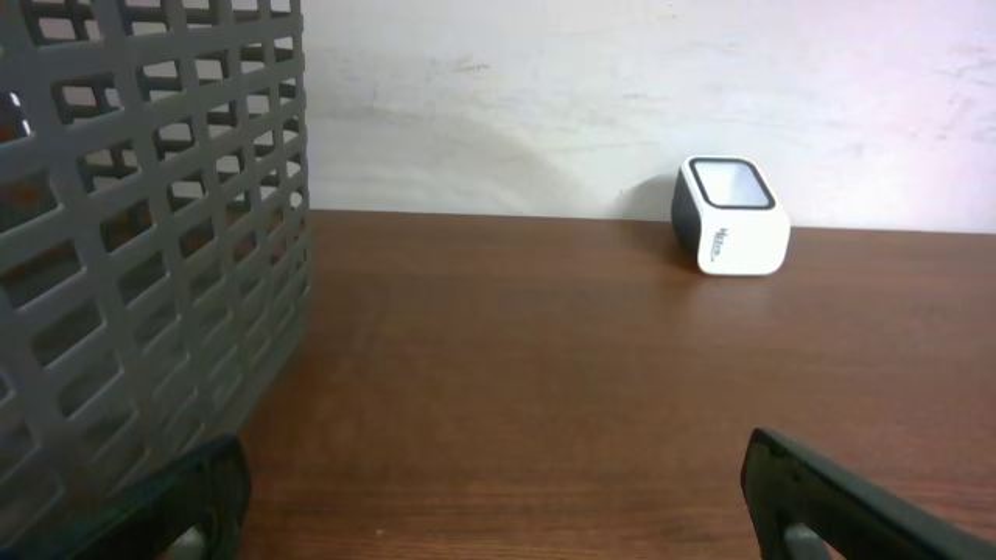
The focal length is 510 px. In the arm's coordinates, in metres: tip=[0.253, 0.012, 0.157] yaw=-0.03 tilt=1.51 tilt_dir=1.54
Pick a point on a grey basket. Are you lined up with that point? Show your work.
Grey basket: pixel (157, 243)
Going straight down, the gripper lands: below the picture
Error right in the picture ≈ -0.138 m
Error up in the picture ≈ 0.116 m
Picture right, in the arm's axes = (cos(yaw), sin(yaw)) = (cos(-0.03), sin(-0.03)) = (1.000, -0.030)
Picture up, in the arm's axes = (-sin(yaw), cos(yaw)) = (0.030, 1.000)
Move = error right * picture right + error up * picture up = -0.138 * (1.000, -0.030) + 0.116 * (0.030, 1.000) = (-0.135, 0.120) m
Target = tip + move = (0.253, 0.012) + (-0.135, 0.120) = (0.118, 0.132) m
Length of the move = sqrt((-0.135)^2 + 0.120^2) = 0.181 m
Lined up (within 0.02 m)? 0.181 >= 0.02, so no
